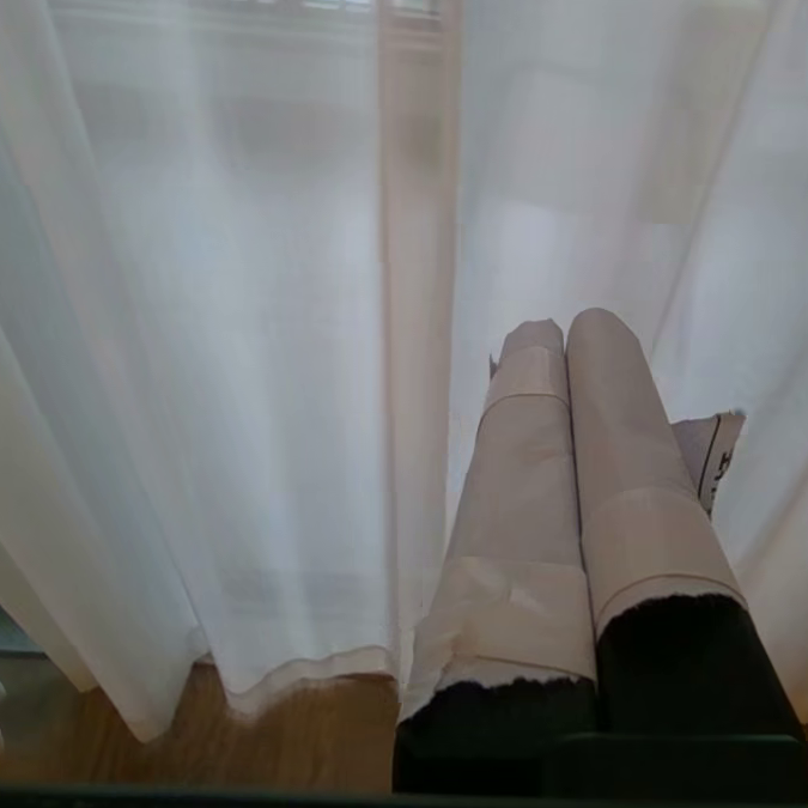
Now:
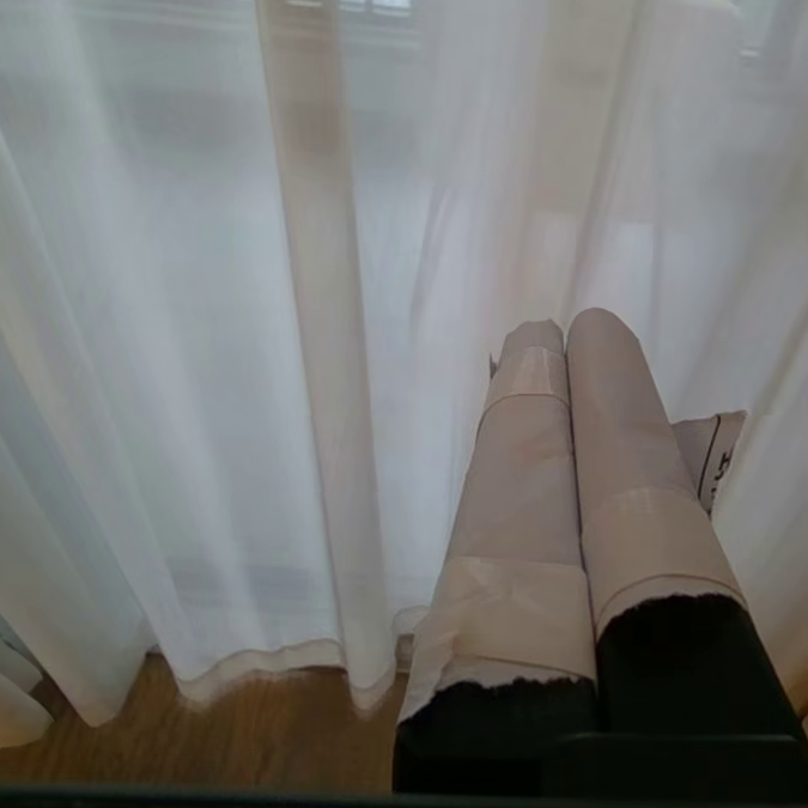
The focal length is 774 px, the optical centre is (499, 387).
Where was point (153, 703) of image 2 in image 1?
[201, 714]
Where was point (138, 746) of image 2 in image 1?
[188, 757]
